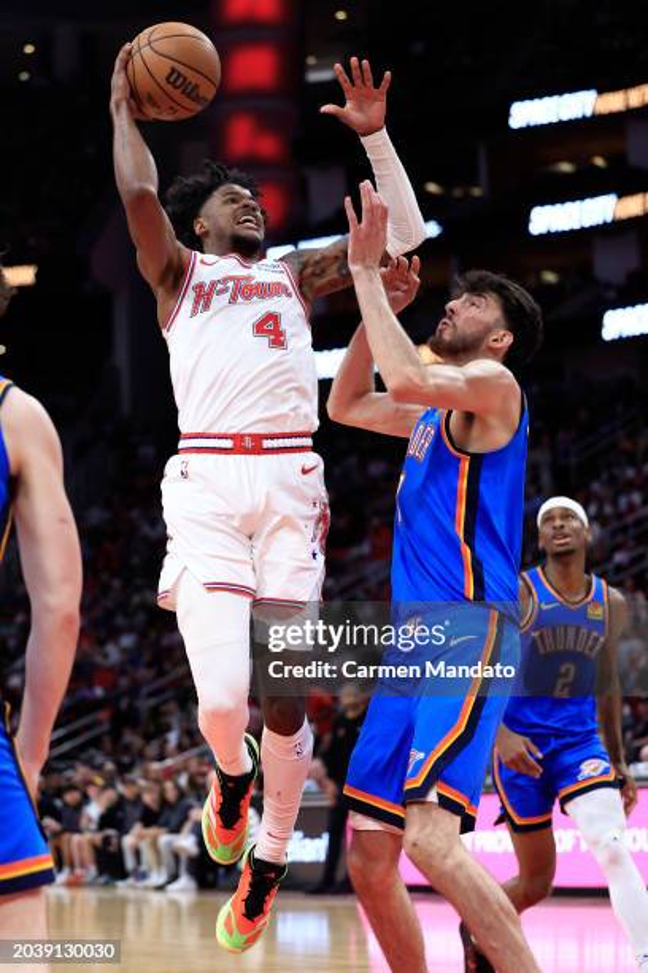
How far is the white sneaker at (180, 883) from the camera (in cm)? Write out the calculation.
Opposite edges: (166, 887), (197, 886)
Actual span across the line of sight ≈ 35.0 cm
Span in the image = √((197 − 166)² + (887 − 886)²) = 31 px
Focal length ≈ 1560 px
Depth = focal length × actual span ÷ span in the image = 1560 × 35.0 ÷ 31 = 1761.3 cm
